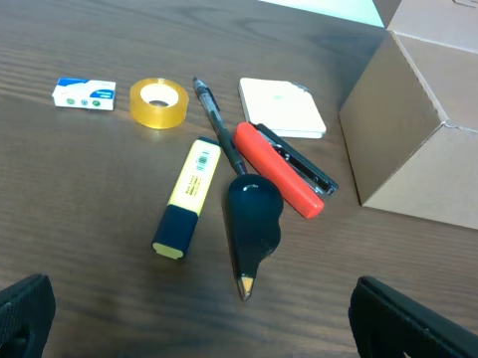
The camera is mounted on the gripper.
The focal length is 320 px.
How much jaw opening does the yellow tape roll require?
0.053 metres
